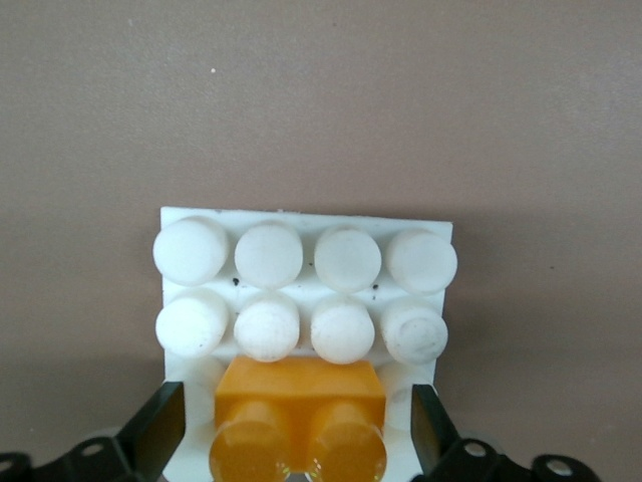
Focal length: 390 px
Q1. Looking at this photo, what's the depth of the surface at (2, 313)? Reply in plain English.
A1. Looking through the camera, the surface at (2, 313) is about 17.7 centimetres away.

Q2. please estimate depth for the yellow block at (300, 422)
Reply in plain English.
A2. The image puts the yellow block at (300, 422) at a depth of 14.1 centimetres.

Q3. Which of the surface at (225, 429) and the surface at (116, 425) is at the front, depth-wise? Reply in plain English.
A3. The nearer to the camera, of the surface at (225, 429) and the surface at (116, 425), is the surface at (225, 429).

